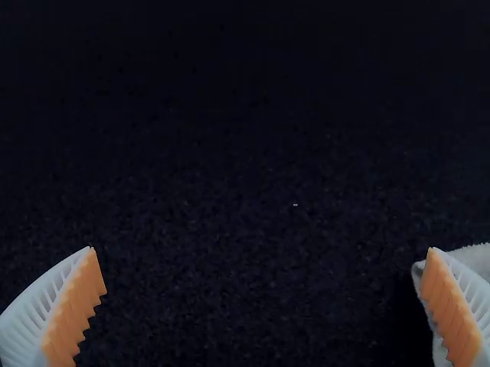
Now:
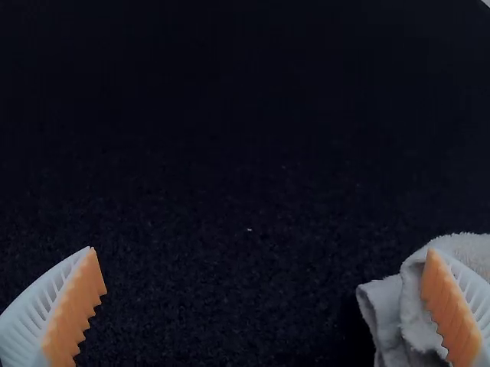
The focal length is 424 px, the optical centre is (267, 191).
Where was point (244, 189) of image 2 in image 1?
[287, 160]
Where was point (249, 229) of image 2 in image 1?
[295, 204]
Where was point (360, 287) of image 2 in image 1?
[416, 264]
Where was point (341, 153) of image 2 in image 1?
[386, 120]
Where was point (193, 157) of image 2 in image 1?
[230, 128]
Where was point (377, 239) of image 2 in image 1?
[428, 212]
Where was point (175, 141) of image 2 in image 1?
[210, 111]
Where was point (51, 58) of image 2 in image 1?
[70, 33]
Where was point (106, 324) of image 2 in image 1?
[141, 316]
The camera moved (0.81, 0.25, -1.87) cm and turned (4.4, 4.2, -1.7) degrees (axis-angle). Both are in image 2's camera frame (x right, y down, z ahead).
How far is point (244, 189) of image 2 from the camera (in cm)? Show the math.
Match in image 1: (287, 160)
Lens distortion: small
Without the rotation = (287, 160) rotated by (-4.4, -4.2, 1.7) degrees = (256, 193)
Parallax in x = 256 - 244 = 12 px
Pixels from centre = 256 - 267 = -11 px
Depth = (focal length · move right - pixels from centre · move ahead) / parallax = (424 · 0.81 - (-11) · (-1.87)) / 12 = (343.44 - 20.57) / 12 = 322.87 / 12 = 26.9 cm
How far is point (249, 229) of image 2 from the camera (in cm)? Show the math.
Match in image 1: (295, 204)
Lens distortion: small
Without the rotation = (295, 204) rotated by (-4.4, -4.2, 1.7) degrees = (263, 237)
Parallax in x = 263 - 249 = 14 px
Pixels from centre = 263 - 267 = -4 px
Depth = (focal length · move right - pixels from centre · move ahead) / parallax = (424 · 0.81 - (-4) · (-1.87)) / 14 = (343.44 - 7.48) / 14 = 335.96 / 14 = 24.0 cm
